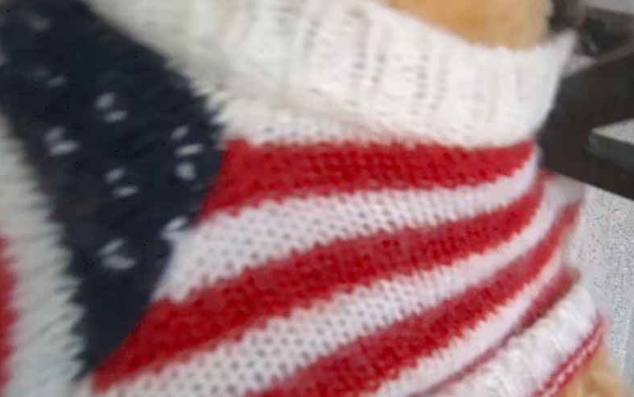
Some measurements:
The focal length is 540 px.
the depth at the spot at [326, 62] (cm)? Roughly 7.6 cm.
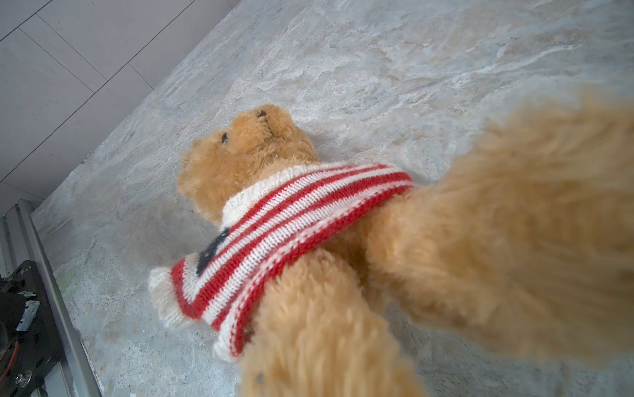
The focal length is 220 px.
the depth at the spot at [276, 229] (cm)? Roughly 10.8 cm.
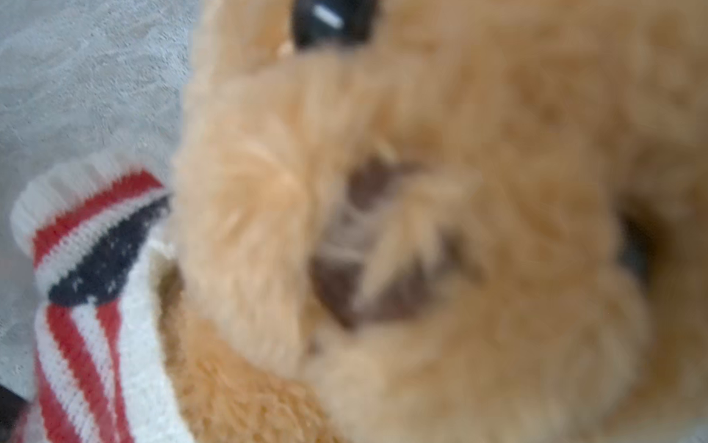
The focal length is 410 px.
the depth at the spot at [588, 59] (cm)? Roughly 5.9 cm.
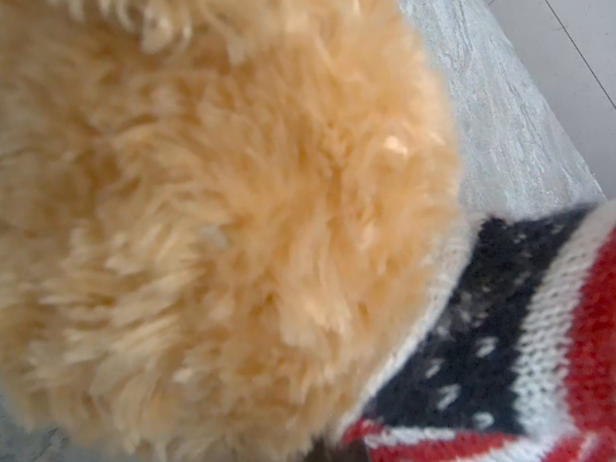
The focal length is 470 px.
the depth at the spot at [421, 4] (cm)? Roughly 47.2 cm.
